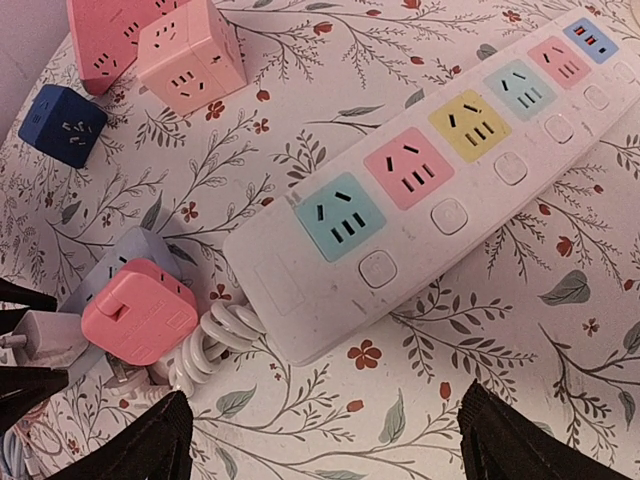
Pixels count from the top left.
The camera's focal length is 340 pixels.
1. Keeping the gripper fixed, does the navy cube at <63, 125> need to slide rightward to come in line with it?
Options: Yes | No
Yes
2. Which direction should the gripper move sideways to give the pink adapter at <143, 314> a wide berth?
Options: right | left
right
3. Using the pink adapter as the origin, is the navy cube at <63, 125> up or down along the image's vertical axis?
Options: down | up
up
